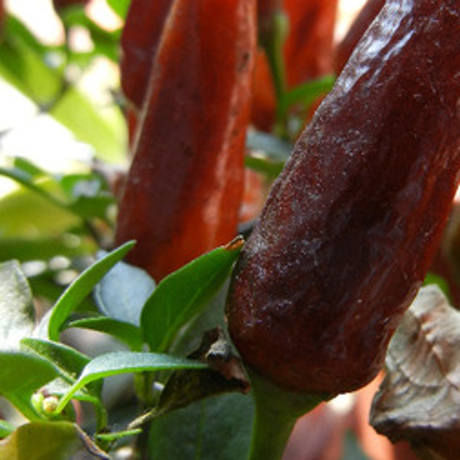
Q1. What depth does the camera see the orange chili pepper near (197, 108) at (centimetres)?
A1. 12.7

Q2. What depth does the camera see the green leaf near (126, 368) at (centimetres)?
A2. 10.1

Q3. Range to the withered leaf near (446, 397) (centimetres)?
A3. 11.3

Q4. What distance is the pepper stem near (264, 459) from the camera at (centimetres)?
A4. 11.7

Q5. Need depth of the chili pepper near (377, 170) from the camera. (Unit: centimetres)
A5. 10.4

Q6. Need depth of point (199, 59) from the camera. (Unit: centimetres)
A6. 12.7

